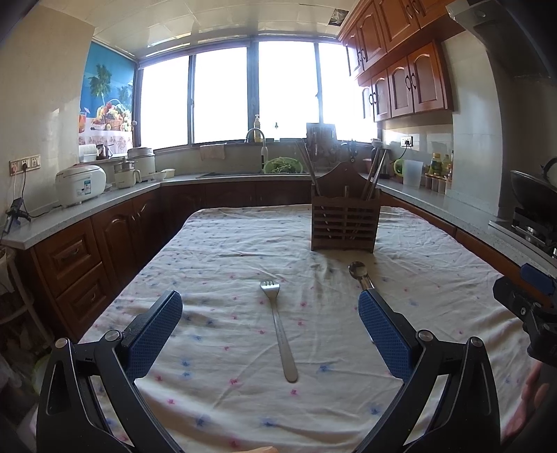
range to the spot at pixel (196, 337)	0.2 m
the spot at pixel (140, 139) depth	2.0 m
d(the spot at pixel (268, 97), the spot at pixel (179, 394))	2.2 m
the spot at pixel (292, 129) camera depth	1.9 m
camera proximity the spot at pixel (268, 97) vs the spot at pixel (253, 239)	The spot at pixel (253, 239)
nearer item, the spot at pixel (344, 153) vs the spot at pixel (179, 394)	The spot at pixel (179, 394)
